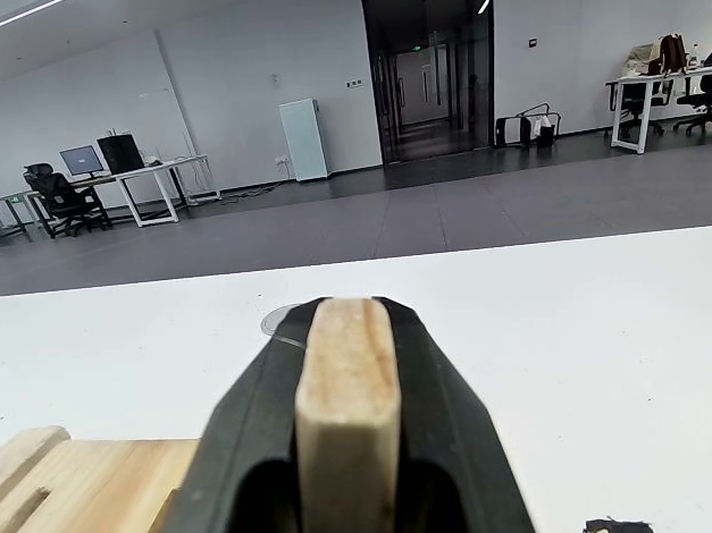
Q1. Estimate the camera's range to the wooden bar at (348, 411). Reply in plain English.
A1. The range from the camera to the wooden bar at (348, 411) is 0.058 m.

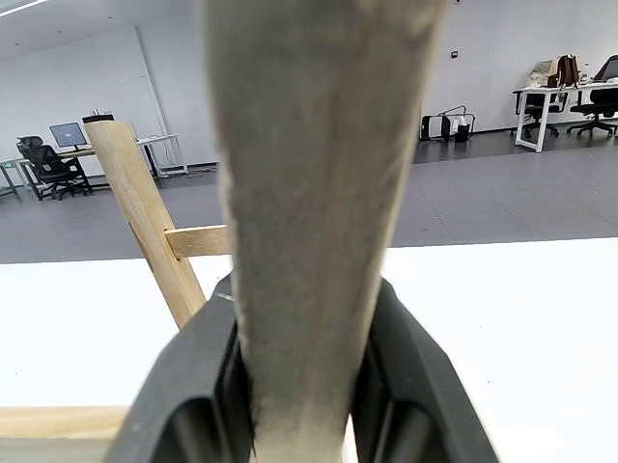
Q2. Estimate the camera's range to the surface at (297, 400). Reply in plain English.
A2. The range from the camera to the surface at (297, 400) is 0.064 m.

